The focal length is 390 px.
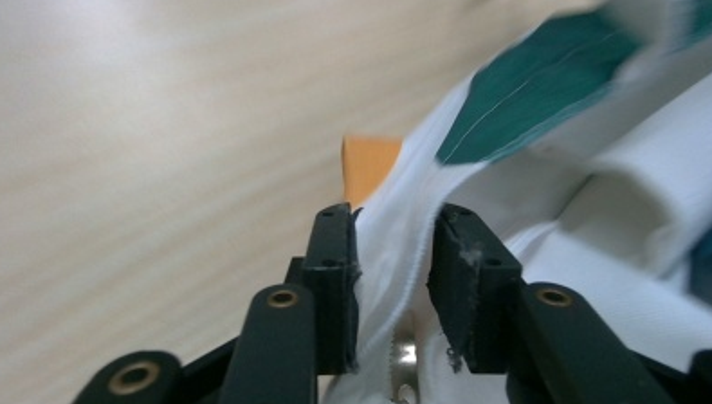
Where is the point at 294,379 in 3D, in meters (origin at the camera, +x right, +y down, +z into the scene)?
(-0.008, 0.024, 0.052)

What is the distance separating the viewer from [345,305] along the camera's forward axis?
7.5 cm

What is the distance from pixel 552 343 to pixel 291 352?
38 millimetres

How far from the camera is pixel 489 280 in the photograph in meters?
0.07

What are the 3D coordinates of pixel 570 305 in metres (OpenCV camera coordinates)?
(0.035, 0.017, 0.064)

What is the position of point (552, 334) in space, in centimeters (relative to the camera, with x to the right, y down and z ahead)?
(3.0, 2.0, 5.8)

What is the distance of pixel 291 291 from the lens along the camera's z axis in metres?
0.07

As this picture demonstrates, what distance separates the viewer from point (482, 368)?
2.92 inches

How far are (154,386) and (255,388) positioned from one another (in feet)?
0.05

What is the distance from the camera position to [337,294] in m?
0.07

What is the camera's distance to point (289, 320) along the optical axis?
2.54 inches

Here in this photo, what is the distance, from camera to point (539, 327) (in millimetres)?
60

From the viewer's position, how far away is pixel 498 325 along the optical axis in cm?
7.3

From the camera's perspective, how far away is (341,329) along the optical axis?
0.07 metres
